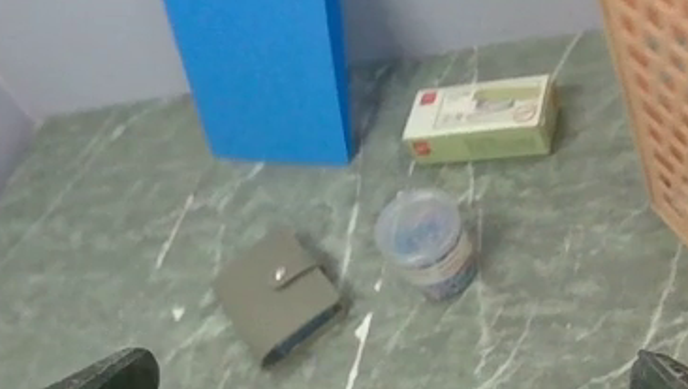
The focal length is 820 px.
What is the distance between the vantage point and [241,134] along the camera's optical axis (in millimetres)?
753

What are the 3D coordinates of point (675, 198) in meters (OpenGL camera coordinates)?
(0.205, -0.002, -0.487)

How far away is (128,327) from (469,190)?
1.007 feet

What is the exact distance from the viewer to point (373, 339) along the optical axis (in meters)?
0.57

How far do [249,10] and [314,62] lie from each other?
0.07 m

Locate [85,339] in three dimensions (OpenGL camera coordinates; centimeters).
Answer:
(-21.9, -12.5, -71.0)

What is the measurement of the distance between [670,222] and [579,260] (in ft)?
0.21

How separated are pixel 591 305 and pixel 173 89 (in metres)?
0.54

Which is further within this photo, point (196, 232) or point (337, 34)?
point (196, 232)

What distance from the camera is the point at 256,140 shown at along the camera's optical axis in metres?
0.75

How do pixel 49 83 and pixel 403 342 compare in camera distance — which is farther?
pixel 49 83

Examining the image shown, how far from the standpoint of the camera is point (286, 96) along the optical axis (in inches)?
27.92

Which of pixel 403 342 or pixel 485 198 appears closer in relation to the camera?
pixel 403 342

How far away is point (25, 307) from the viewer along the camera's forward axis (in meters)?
0.78

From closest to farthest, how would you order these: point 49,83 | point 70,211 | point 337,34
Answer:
point 337,34, point 70,211, point 49,83

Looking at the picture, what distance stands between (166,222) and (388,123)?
0.733 feet

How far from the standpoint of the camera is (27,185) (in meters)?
0.91

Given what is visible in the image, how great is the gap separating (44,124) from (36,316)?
0.972 ft

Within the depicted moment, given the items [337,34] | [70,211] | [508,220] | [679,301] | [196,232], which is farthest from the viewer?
[70,211]

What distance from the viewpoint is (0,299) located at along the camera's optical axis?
0.80m

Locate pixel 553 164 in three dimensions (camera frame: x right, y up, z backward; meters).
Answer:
(0.157, 0.022, -0.600)

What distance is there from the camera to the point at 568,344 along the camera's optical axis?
49.9 cm

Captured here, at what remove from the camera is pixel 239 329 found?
0.61m
